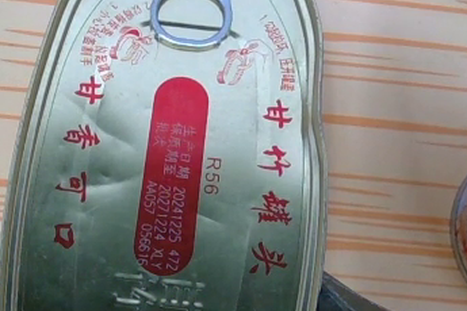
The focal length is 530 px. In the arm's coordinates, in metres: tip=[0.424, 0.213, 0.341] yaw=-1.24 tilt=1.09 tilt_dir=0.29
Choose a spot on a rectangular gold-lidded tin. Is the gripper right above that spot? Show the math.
Rectangular gold-lidded tin: at (163, 248)
Spot straight below the gripper: (158, 272)
Offset right in the image ≈ -0.001 m
Offset up in the image ≈ 0.003 m
Image right, in the arm's axes = (cos(yaw), sin(yaw)) = (cos(-1.24), sin(-1.24)) = (0.325, -0.946)
Image up, in the arm's axes = (-sin(yaw), cos(yaw)) = (0.946, 0.325)
Move = offset right * image right + offset up * image up = -0.001 * (0.325, -0.946) + 0.003 * (0.946, 0.325) = (0.003, 0.002) m
Goal = tip + move = (0.424, 0.213) + (0.003, 0.002) = (0.427, 0.215) m
Distance to move = sqrt(0.003^2 + 0.002^2) = 0.004 m
Lined up (within 0.02 m)? 0.004 < 0.02, so yes
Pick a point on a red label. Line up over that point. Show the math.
Red label: at (179, 123)
Spot straight below the gripper: (158, 272)
Offset right in the image ≈ 0.002 m
Offset up in the image ≈ 0.031 m
Image right, in the arm's axes = (cos(yaw), sin(yaw)) = (cos(-1.24), sin(-1.24)) = (0.325, -0.946)
Image up, in the arm's axes = (-sin(yaw), cos(yaw)) = (0.946, 0.325)
Move = offset right * image right + offset up * image up = 0.002 * (0.325, -0.946) + 0.031 * (0.946, 0.325) = (0.030, 0.008) m
Goal = tip + move = (0.424, 0.213) + (0.030, 0.008) = (0.454, 0.221) m
Distance to move = sqrt(0.030^2 + 0.008^2) = 0.031 m
Already lined up (within 0.02 m)? 0.031 >= 0.02, so no
